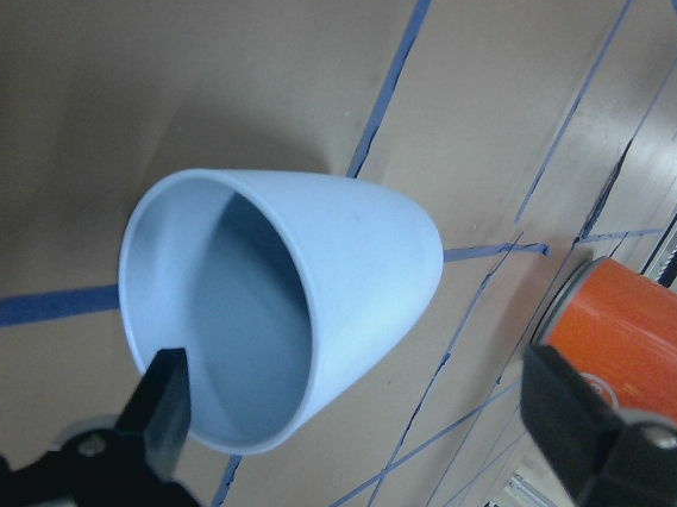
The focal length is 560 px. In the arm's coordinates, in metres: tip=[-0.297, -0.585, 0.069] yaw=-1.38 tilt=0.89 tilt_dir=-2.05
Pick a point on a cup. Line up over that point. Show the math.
Cup: at (287, 280)
Where the gripper would land: (351, 352)
Offset right in the image ≈ 0.027 m (as if seen from straight overhead; perspective puts the point's pixel left of the landing spot)
Offset up in the image ≈ -0.037 m (as if seen from straight overhead; perspective puts the point's pixel above the landing spot)
Image right, in the arm's axes = (cos(yaw), sin(yaw)) = (cos(-1.38), sin(-1.38)) = (0.190, -0.982)
Image up, in the arm's axes = (-sin(yaw), cos(yaw)) = (0.982, 0.190)
Move = offset right × image right + offset up × image up = 0.027 × (0.190, -0.982) + (-0.037) × (0.982, 0.190) = (-0.031, -0.034) m
New position = tip + move = (-0.297, -0.585) + (-0.031, -0.034) = (-0.328, -0.619) m
Distance to move = √((-0.031)² + (-0.034)²) = 0.046 m
Lined up before the move (within 0.02 m)? 0.046 ≥ 0.02, so no
